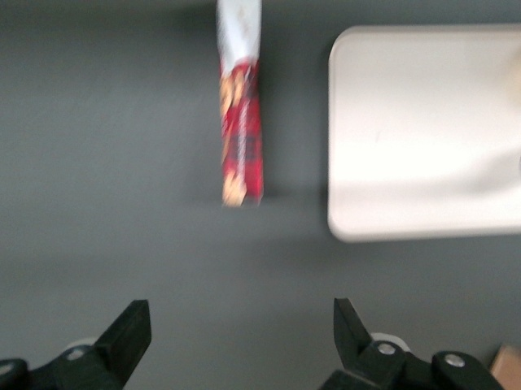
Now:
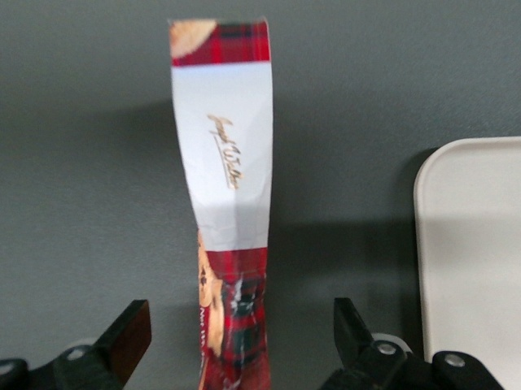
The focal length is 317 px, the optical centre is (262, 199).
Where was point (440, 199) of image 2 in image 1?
[342, 71]
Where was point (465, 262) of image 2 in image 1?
[351, 105]
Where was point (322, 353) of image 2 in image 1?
[279, 147]
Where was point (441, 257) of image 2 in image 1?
[340, 102]
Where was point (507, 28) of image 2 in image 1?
out of view
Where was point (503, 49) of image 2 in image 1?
out of view
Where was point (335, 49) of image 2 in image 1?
out of view
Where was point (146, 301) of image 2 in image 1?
on the gripper
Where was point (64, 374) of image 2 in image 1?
on the gripper
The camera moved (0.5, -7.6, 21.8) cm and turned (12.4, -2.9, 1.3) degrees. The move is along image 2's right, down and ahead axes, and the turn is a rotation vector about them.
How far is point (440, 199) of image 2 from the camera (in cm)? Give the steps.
Match in image 1: (342, 71)
Lens distortion: small
Corrected for the turn = (342, 71) rotated by (-12.4, 2.9, -1.3) degrees = (352, 142)
Disparity in x = 352 - 440 = -88 px
Pixels from centre = 352 - 262 = 90 px
Depth = (focal length · move right - pixels from centre · move ahead) / disparity = (317 · 0.5 - 90 · 21.8) / (-88) = (158.5 - 1962) / (-88) = -1803.5 / (-88) = 20.5 cm
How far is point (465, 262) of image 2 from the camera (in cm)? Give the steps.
Match in image 1: (351, 105)
Lens distortion: small
Corrected for the turn = (351, 105) rotated by (-12.4, 2.9, -1.3) degrees = (363, 173)
Disparity in x = 363 - 465 = -102 px
Pixels from centre = 363 - 262 = 101 px
Depth = (focal length · move right - pixels from centre · move ahead) / disparity = (317 · 0.5 - 101 · 21.8) / (-102) = (158.5 - 2201.8) / (-102) = -2043.3 / (-102) = 20.0 cm
